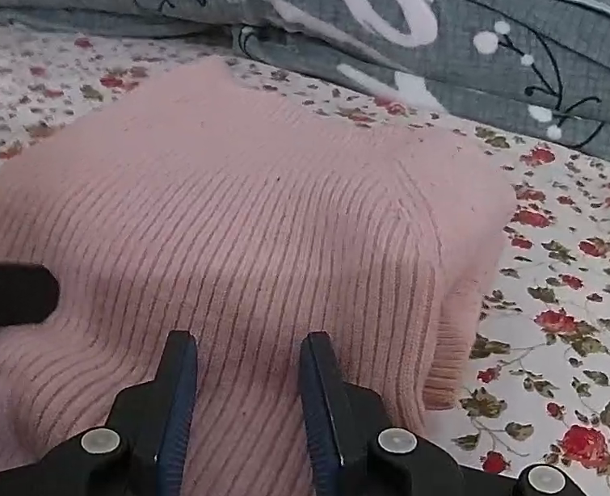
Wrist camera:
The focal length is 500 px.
Operator: How far does the camera sit from the spot at (570, 145)? No need to be exact. Write numbers in words.
Robot: forty centimetres
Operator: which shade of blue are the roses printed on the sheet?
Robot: Not blue, they're red.
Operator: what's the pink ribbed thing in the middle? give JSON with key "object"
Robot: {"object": "sweater"}
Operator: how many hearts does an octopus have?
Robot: An octopus has three hearts.
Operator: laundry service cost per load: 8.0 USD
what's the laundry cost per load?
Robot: It's 8.0 USD per load.
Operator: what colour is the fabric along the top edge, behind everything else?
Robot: It's grey with white and dark printed shapes.
Operator: Quick one: depth of the folded pink ribbed sweater near (239, 220)? No need to be exact. Write numbers in words.
Robot: sixteen centimetres
